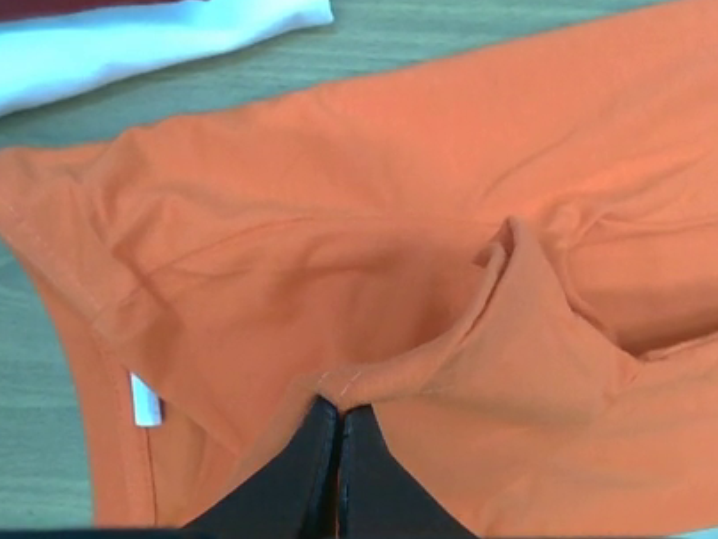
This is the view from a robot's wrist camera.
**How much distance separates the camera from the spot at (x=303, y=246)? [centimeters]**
29.6 cm

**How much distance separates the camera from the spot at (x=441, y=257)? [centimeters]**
30.2 cm

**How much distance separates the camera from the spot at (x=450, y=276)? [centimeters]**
30.2 cm

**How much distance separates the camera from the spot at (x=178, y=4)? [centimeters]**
27.9 cm

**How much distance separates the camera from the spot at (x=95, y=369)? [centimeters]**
30.5 cm

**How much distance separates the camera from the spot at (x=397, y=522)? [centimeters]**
8.0 cm

